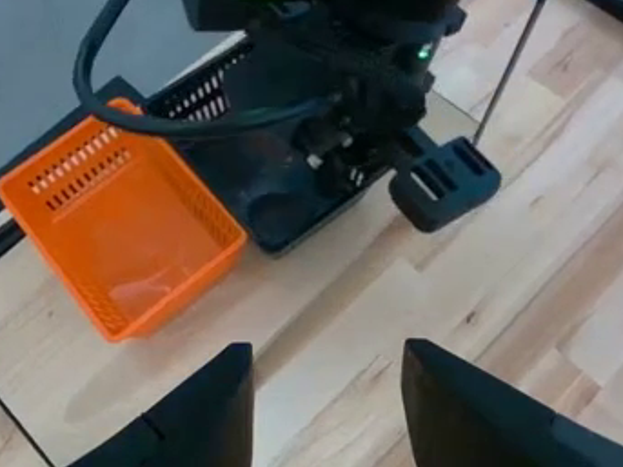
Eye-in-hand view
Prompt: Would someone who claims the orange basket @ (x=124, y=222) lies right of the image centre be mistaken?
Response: yes

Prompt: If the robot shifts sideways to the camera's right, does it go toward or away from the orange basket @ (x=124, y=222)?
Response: away from

